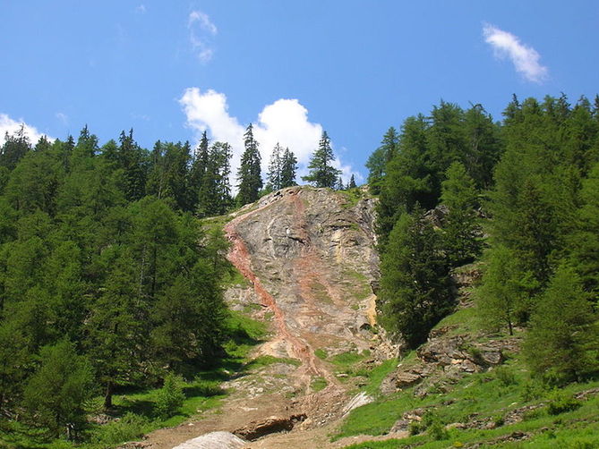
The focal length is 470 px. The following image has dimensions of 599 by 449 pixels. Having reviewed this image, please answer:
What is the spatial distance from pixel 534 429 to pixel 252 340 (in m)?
39.1

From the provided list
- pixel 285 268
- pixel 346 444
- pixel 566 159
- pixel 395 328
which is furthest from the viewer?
pixel 285 268

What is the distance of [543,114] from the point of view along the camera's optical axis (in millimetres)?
72965

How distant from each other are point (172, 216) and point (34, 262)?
1623 cm

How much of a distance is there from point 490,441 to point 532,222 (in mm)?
22889

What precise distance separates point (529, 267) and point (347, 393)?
16756mm

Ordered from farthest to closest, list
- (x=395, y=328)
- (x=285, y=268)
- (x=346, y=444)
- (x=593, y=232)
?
(x=285, y=268)
(x=395, y=328)
(x=593, y=232)
(x=346, y=444)

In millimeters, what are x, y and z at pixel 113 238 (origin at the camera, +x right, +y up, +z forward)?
(-24296, -1818, 61461)

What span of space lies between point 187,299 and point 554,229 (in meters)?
30.9

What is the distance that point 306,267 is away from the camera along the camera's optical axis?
2884 inches

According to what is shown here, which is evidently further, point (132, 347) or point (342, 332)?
point (342, 332)

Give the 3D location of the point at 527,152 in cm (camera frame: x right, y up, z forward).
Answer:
(2673, 843, 5510)

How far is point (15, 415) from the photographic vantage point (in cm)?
3077

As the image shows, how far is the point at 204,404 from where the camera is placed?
36.5 m

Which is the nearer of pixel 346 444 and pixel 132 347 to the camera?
pixel 346 444

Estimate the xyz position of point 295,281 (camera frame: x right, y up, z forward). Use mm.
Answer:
(-659, -8415, 69625)

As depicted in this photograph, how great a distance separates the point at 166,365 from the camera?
4245cm

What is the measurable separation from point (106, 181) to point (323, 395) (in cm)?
5594

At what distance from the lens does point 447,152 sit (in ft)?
225

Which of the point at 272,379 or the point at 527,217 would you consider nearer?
the point at 527,217

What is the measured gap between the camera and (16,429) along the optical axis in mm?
27953

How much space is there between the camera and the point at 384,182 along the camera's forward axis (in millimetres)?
63989

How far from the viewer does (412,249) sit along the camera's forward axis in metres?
42.0
